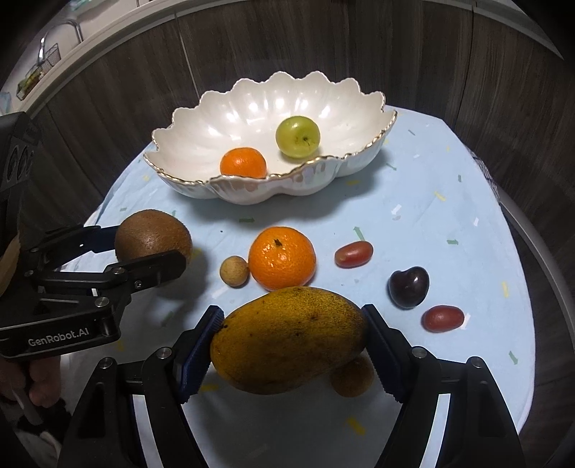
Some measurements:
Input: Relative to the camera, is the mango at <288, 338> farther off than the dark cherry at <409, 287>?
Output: no
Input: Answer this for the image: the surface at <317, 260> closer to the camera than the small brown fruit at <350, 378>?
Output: no
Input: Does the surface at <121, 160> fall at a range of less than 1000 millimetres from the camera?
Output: yes
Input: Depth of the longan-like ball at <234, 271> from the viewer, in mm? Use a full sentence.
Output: Along the camera's viewing axis, the longan-like ball at <234, 271> is 154 millimetres out.
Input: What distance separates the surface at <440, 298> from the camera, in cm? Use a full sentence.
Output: The surface at <440, 298> is at a depth of 13.7 centimetres.
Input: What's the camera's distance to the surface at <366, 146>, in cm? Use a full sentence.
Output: Measured from the camera, the surface at <366, 146> is 14.8 centimetres away.
